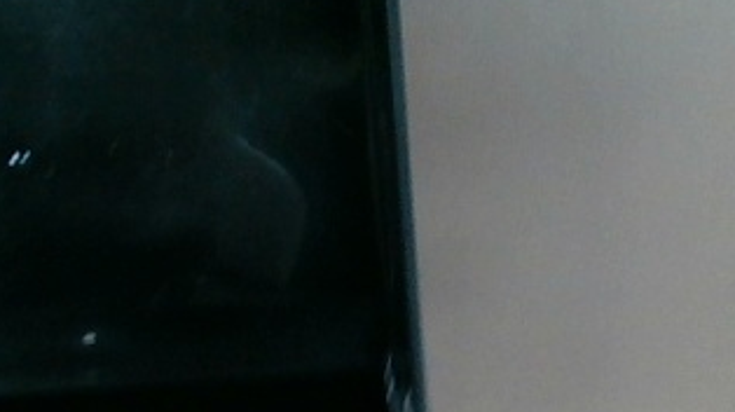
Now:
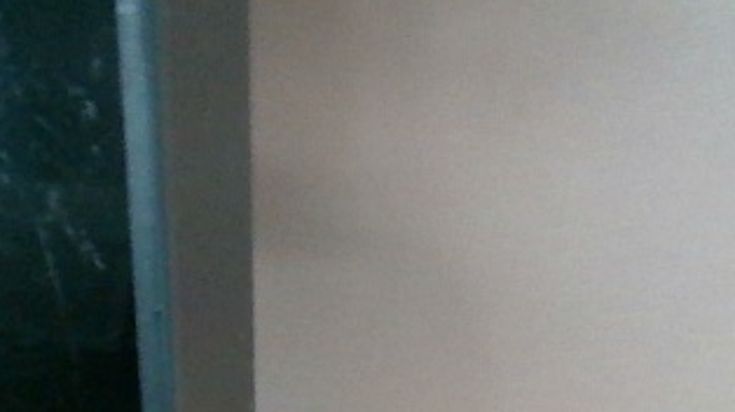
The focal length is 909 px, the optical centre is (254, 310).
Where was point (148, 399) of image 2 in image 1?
moved
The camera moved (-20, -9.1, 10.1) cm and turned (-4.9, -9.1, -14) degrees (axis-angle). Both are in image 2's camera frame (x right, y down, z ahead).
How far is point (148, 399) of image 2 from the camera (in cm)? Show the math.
Same point in image 1: it moved, so can't triangulate
Depth by eye ≈ 11.9 cm
